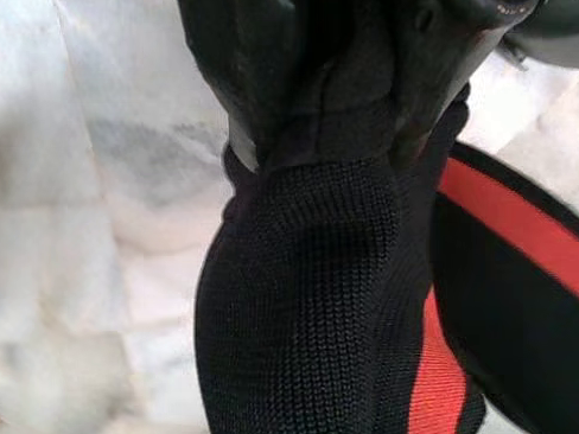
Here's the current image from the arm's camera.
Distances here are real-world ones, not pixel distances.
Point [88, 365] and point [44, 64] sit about 555 mm from each other.
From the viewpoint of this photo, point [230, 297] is 74 mm away.
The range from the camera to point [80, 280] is 838 mm.
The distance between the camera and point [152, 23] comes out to 681 mm.
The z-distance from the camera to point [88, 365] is 905 mm.
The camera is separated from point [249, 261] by 70 mm.
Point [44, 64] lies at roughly 683 mm from the camera.
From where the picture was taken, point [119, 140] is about 743 mm away.
